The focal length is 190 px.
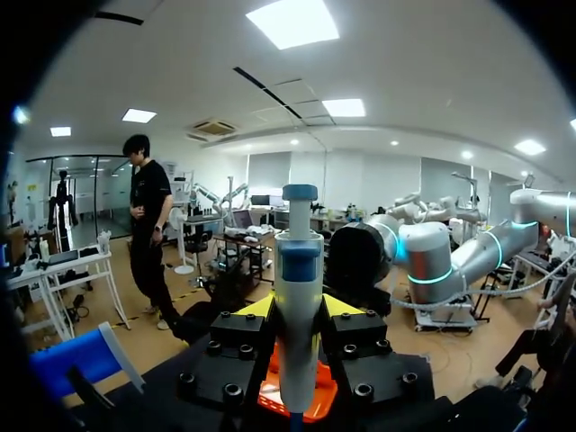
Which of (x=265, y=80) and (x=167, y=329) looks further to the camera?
(x=265, y=80)

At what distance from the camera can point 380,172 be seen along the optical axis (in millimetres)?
4453

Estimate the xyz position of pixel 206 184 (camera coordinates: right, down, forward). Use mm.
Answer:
(-2614, -1170, 5041)

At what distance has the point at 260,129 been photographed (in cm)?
374.2

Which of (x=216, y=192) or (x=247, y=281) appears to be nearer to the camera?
(x=247, y=281)

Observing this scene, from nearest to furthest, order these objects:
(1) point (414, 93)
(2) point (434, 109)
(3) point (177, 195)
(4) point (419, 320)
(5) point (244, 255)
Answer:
(5) point (244, 255) < (4) point (419, 320) < (1) point (414, 93) < (2) point (434, 109) < (3) point (177, 195)

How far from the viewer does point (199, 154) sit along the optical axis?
462.9 centimetres

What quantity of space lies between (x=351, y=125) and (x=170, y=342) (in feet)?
13.288

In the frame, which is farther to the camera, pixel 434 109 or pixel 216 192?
pixel 216 192

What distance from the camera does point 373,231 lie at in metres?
0.233

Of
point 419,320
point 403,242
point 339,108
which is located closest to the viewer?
point 403,242

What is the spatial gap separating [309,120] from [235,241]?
2.658 m

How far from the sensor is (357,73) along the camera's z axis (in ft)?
4.982

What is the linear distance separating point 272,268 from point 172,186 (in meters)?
3.308

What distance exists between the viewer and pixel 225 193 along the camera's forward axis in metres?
5.725

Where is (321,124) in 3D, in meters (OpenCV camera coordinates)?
(0.490, -1.953, 3.327)

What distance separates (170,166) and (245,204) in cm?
238.1

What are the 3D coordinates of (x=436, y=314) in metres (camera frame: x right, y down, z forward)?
(1.399, 0.891, 1.366)

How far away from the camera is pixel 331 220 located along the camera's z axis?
12.988 feet

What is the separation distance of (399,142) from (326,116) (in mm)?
1726

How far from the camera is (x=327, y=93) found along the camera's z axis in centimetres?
209.4

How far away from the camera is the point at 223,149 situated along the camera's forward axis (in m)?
5.152

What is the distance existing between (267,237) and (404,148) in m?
3.787
